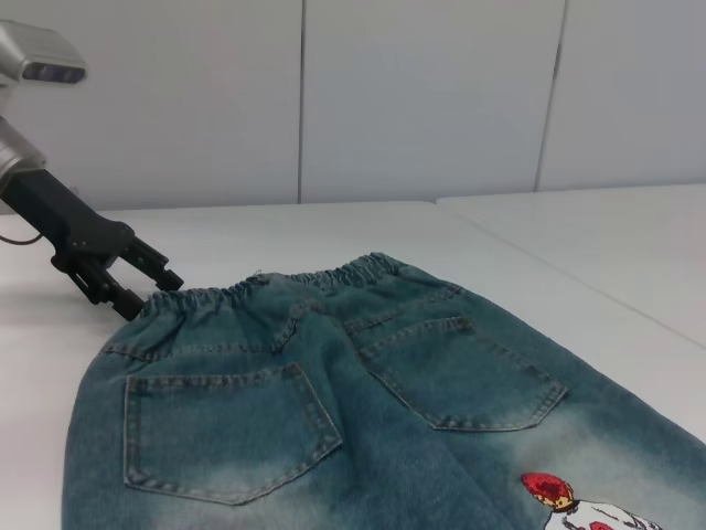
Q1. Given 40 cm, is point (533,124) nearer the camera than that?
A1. no

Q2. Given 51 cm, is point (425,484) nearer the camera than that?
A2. yes

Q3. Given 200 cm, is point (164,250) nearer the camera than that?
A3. yes

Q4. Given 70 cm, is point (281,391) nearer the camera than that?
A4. yes

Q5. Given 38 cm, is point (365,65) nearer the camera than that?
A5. no

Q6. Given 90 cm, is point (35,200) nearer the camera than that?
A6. yes

